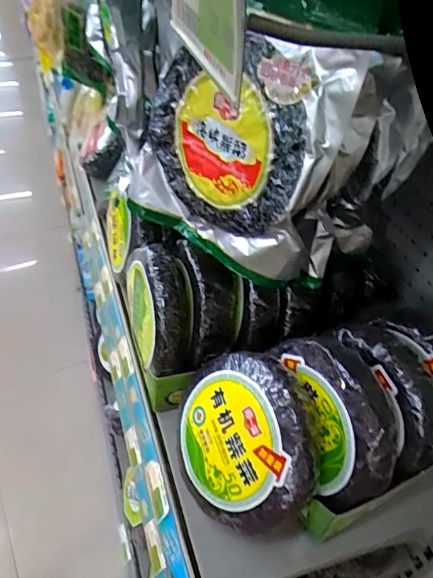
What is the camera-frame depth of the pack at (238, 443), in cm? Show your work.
Opposite edges: (248, 353), (248, 534)
Real size across the view ≈ 21.6 cm
Apparent size = 534 - 353 = 181 px
Focal length ≈ 460 px
Depth = focal length · real size / apparent size = 460 · 21.6 / 181 = 54.9 cm
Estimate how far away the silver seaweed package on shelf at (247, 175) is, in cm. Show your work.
Opposite edges: (352, 50), (265, 285)
Real size across the view ≈ 27.2 cm
Apparent size = √((352 - 265)² + (285 - 50)²) = 251 px
Depth = focal length · real size / apparent size = 460 · 27.2 / 251 = 49.8 cm
